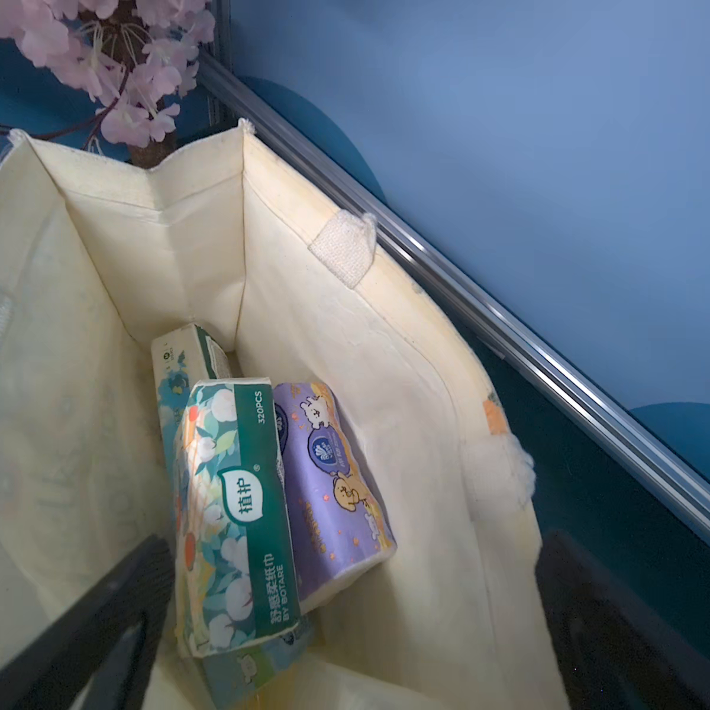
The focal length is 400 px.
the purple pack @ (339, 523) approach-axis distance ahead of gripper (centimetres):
11.3
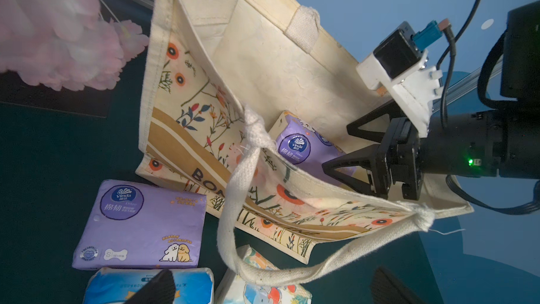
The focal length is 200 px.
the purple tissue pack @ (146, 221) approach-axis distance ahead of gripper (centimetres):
12.3
